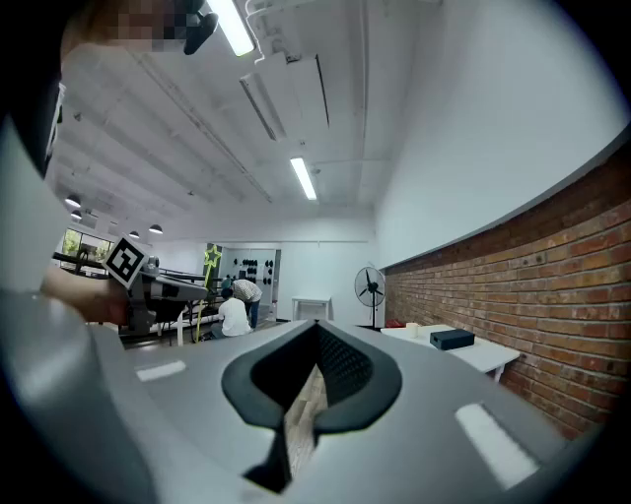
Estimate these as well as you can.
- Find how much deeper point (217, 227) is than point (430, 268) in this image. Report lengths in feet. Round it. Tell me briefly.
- 11 feet more distance.
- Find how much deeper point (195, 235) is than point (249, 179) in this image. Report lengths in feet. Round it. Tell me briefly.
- 5 feet more distance.
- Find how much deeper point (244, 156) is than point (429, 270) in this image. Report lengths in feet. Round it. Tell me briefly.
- 4 feet more distance.
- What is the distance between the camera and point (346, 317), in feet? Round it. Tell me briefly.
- That's 11 feet.
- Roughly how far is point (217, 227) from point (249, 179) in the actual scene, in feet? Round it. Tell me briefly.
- roughly 8 feet
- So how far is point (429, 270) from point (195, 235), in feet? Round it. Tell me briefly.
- Just about 22 feet.
